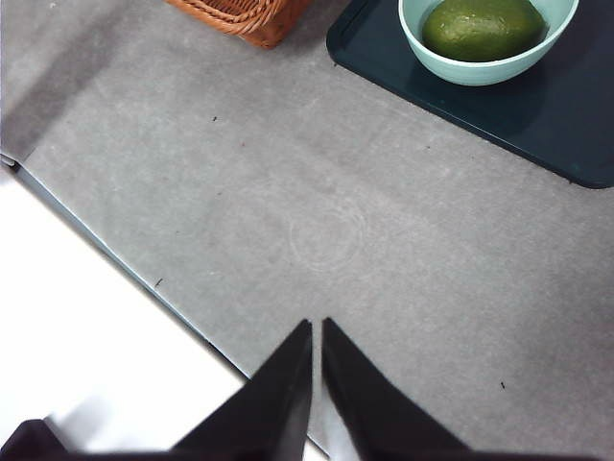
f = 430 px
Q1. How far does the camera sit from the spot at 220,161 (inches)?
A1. 15.3 inches

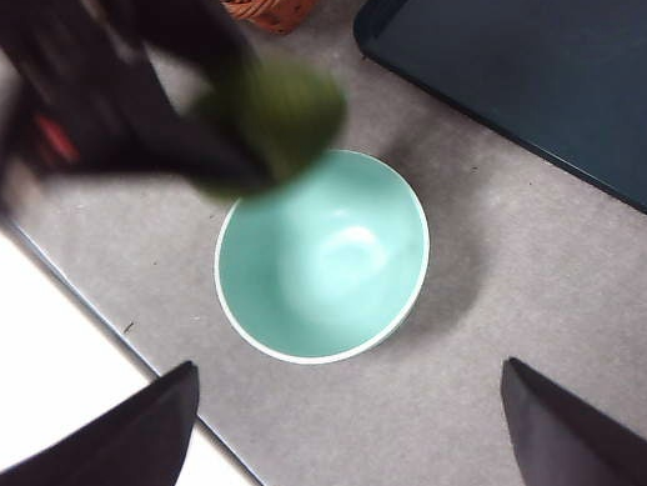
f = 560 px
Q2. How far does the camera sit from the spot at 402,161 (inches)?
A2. 14.4 inches

